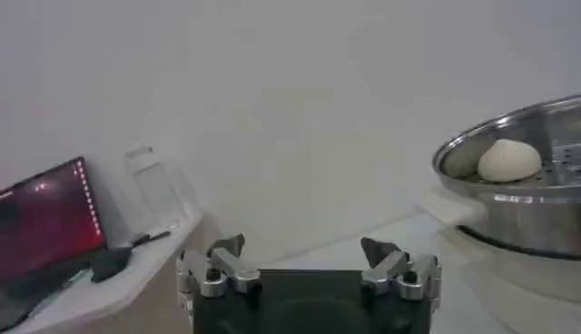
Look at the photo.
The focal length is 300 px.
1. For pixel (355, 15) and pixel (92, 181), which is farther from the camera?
Pixel (92, 181)
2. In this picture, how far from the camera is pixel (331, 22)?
About 25.7 in
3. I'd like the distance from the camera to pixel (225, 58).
About 27.4 in
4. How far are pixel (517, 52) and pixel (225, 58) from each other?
About 25.2 in
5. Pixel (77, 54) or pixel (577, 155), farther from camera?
Pixel (77, 54)
